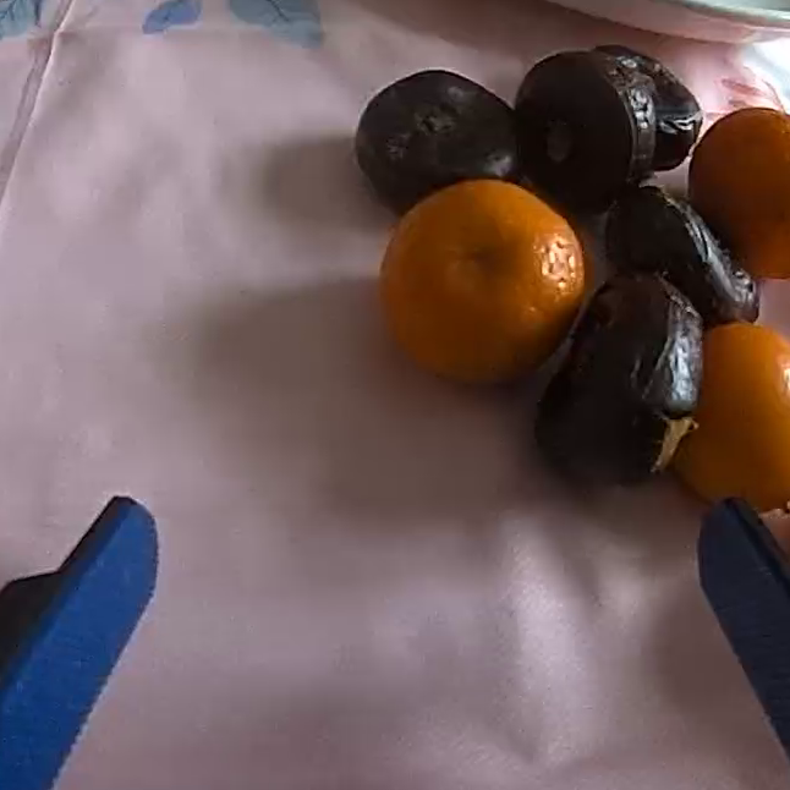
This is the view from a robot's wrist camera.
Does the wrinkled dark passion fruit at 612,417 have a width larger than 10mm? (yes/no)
yes
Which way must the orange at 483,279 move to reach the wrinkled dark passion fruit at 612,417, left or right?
right
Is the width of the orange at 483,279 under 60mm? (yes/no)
yes
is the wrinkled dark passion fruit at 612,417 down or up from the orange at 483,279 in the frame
down
